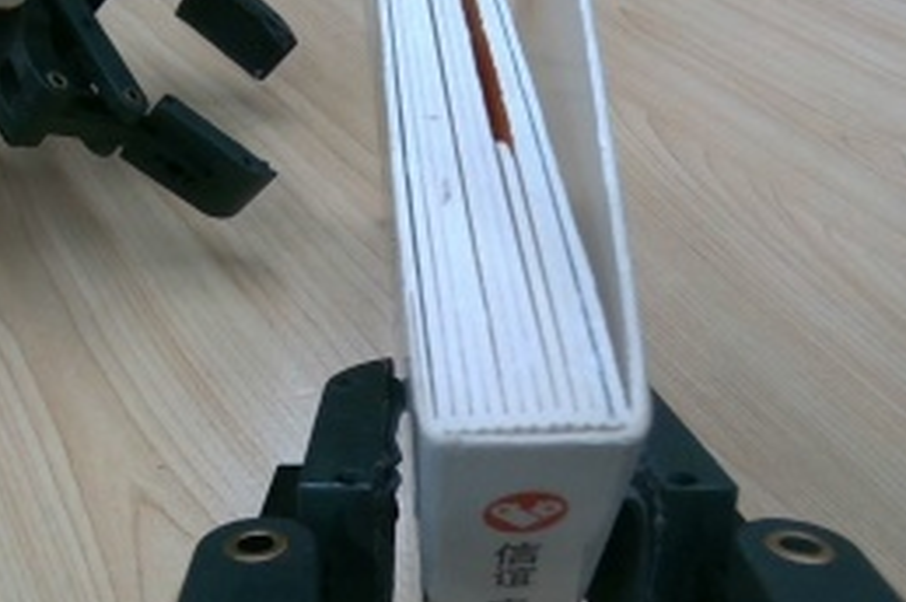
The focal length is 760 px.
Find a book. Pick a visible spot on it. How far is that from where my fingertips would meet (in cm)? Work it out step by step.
Where the fingertips would meet: pixel (473, 432), depth: about 11.2 cm
Book: pixel (505, 197), depth: about 7.6 cm
Ahead = object depth - fingertip depth = 7.6 - 11.2 = -3.6 cm
Right of the fingertips: about 0.0 cm
Down from the fingertips: about -2.6 cm
Distance = sqrt(ahead^2 + right^2 + down^2) = sqrt((-3.6)^2 + 0.0^2 + (-2.6)^2) = 4.4 cm
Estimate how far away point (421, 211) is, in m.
0.075
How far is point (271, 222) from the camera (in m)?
0.262
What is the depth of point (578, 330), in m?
0.068
